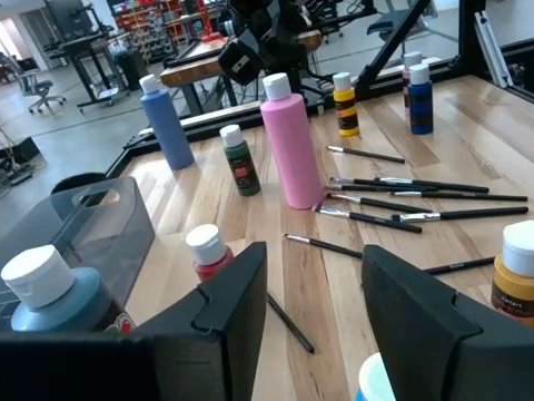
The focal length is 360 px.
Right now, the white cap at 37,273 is 15 cm from the gripper tips.
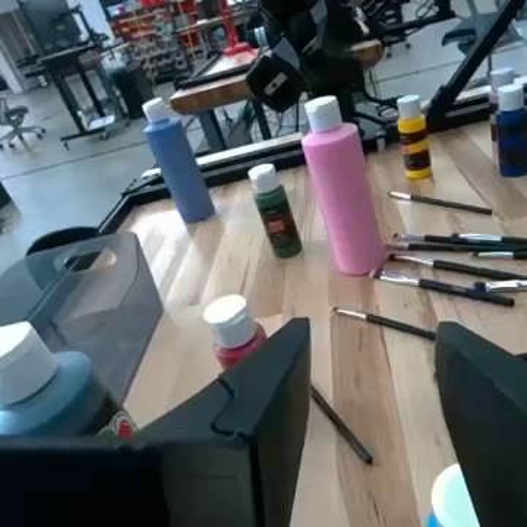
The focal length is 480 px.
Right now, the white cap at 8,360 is 15 cm from the gripper tips.
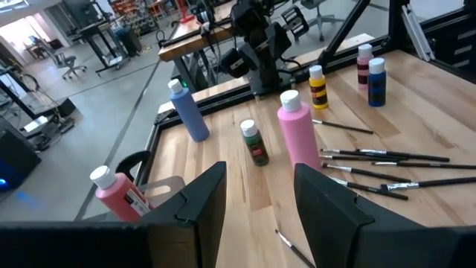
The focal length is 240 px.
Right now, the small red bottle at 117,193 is 33 cm from the gripper tips.
